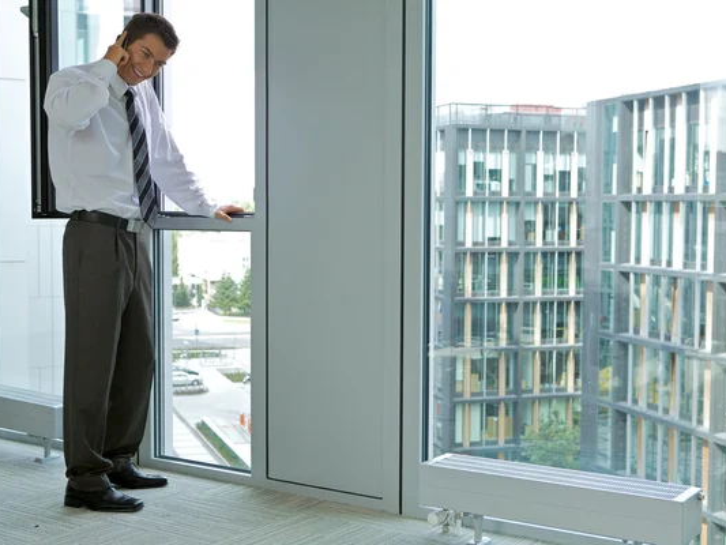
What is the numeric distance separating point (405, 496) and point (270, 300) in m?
0.76

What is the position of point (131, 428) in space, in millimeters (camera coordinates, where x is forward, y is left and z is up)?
(3220, 759, -512)

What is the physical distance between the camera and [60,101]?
2.87 meters

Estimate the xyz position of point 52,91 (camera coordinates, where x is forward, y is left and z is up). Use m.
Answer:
(2.91, 0.92, 0.54)

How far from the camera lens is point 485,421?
285 cm

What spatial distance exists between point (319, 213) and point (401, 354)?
20.2 inches

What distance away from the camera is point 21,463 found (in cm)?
357

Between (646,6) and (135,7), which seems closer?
(646,6)

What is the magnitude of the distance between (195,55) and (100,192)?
2.09ft

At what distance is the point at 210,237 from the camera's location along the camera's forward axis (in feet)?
10.9

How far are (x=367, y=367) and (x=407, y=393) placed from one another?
16cm

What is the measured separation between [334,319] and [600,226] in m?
0.89

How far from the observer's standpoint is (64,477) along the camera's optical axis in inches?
133

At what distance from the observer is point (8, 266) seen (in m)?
4.00

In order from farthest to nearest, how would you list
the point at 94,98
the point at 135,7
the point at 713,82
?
the point at 135,7 → the point at 94,98 → the point at 713,82

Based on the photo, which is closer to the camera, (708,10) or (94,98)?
(708,10)

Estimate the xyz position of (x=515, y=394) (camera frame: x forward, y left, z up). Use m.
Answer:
(2.79, -0.44, -0.35)

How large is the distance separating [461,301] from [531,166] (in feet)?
1.47

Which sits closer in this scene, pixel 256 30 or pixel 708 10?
pixel 708 10

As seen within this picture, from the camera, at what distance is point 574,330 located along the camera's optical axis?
105 inches

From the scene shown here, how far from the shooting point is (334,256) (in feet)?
9.92

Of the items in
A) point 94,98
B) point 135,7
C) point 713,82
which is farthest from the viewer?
point 135,7

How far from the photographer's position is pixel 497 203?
2773 mm
